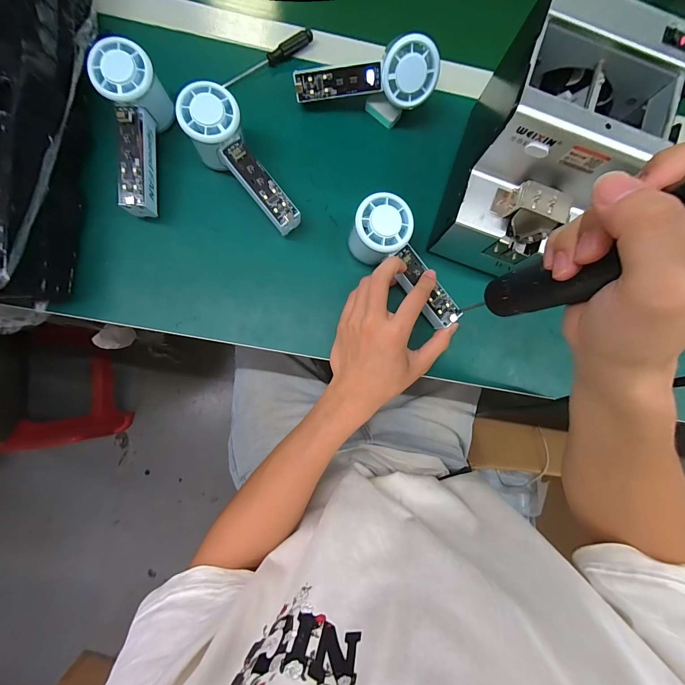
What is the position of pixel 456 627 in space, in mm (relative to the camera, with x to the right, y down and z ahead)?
(79, 197, 216)

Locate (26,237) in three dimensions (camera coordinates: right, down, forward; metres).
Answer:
(-0.285, -0.095, 0.281)

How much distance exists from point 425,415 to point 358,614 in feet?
1.139

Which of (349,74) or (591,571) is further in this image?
(349,74)

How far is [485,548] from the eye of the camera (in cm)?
31.6

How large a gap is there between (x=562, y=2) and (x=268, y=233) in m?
0.307

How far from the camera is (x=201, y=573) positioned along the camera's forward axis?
11.43 inches

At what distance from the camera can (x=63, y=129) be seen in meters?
0.315

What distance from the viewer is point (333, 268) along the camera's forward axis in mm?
357

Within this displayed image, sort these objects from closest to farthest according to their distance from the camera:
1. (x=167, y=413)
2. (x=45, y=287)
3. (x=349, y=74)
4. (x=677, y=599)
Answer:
(x=677, y=599) → (x=45, y=287) → (x=349, y=74) → (x=167, y=413)

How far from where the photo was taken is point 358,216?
0.302 m

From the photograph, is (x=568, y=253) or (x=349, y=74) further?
(x=349, y=74)

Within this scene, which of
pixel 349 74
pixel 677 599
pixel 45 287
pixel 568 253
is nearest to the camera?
pixel 568 253

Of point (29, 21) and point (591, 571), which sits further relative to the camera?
point (29, 21)

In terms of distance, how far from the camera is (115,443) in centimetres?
98.9

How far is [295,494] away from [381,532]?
9.4 centimetres

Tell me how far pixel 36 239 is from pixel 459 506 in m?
0.509

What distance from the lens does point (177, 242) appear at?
0.351 metres

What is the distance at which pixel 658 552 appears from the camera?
0.795 feet

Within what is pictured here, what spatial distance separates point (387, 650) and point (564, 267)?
254 millimetres

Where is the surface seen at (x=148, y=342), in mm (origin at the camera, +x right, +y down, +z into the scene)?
(-634, -1, 1019)

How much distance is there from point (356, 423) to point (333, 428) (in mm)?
24

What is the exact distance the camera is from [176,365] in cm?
105.4
